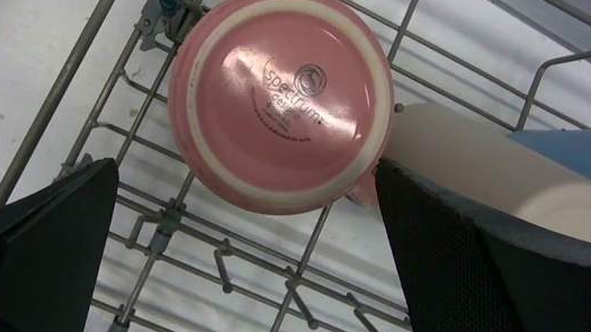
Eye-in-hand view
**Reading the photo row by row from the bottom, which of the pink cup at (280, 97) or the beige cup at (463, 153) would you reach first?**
the beige cup

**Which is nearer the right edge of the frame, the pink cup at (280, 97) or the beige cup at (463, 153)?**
the beige cup

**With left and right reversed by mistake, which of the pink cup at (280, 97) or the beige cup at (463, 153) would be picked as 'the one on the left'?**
the beige cup

